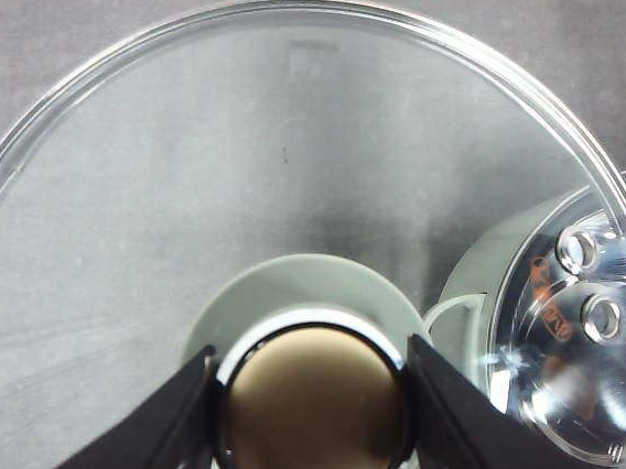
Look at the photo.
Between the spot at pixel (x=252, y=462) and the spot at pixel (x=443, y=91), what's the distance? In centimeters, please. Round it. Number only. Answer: 42
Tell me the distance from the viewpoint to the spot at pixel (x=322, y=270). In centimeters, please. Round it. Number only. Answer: 12
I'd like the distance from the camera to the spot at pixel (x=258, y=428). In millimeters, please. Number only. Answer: 93
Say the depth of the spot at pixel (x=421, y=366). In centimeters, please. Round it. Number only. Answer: 9
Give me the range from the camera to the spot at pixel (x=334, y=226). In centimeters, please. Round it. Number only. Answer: 43
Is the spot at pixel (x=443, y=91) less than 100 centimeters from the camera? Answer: yes
